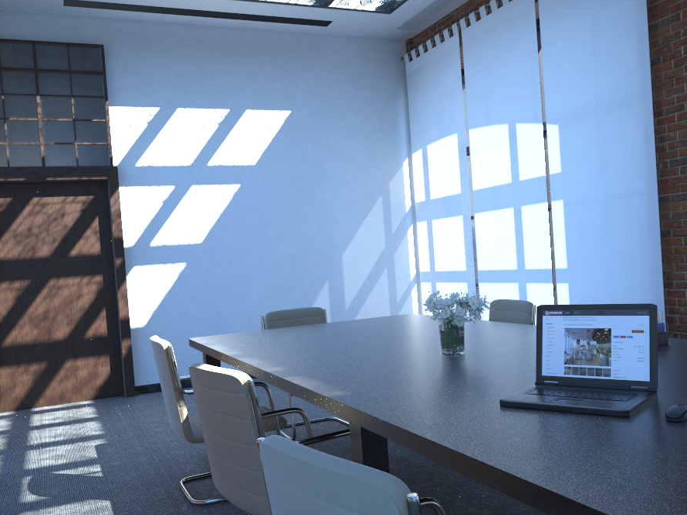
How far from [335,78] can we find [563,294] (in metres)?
3.92

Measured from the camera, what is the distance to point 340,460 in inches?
49.7

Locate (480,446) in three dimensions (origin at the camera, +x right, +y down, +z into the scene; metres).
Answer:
(0.34, 0.47, 1.67)

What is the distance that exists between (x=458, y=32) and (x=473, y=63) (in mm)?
465

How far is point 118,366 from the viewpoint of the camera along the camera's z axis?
290 inches

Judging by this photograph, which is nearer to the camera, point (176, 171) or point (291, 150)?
point (176, 171)

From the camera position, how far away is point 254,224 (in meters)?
7.94

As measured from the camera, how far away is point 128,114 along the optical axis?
24.4 feet

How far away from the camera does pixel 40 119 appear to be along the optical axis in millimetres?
7041

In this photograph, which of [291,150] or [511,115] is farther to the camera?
[291,150]

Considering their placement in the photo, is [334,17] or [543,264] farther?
[334,17]

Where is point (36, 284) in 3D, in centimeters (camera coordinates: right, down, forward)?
(-314, 28, 708)

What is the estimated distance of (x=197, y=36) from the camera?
7.76 metres

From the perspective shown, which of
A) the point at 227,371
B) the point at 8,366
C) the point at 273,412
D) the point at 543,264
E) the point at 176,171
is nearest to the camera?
the point at 227,371

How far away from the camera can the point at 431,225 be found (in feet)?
27.3

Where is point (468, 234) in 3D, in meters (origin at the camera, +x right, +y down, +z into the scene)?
(1.39, -0.25, 7.60)

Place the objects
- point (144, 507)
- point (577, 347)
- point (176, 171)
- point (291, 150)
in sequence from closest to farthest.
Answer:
point (577, 347)
point (144, 507)
point (176, 171)
point (291, 150)

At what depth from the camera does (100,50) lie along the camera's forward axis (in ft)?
24.0

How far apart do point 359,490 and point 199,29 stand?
7390 millimetres

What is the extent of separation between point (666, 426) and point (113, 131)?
6753 mm

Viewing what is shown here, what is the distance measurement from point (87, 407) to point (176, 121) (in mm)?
3170

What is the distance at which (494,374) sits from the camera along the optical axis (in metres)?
2.63

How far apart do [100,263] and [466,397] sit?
233 inches
